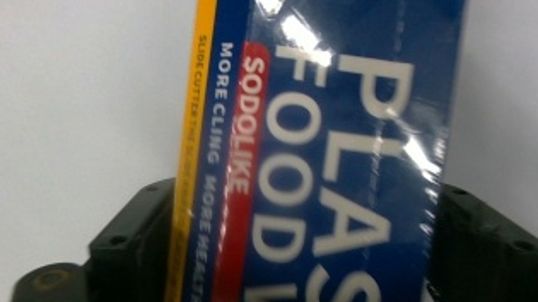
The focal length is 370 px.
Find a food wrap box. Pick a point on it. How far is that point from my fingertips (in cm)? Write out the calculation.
Where the fingertips would meet: at (291, 216), depth ≈ 11.2 cm
Food wrap box: at (325, 62), depth ≈ 7.0 cm
Forward = object depth − fingertip depth = 7.0 − 11.2 = -4.2 cm
Right of the fingertips ≈ 0.3 cm
Down from the fingertips ≈ -3.2 cm
Straight-line distance = √(forward² + right² + down²) = √((-4.2)² + 0.3² + (-3.2)²) = 5.3 cm
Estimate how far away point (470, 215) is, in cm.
8.1
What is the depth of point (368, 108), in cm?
6.9
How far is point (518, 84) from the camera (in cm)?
11.8
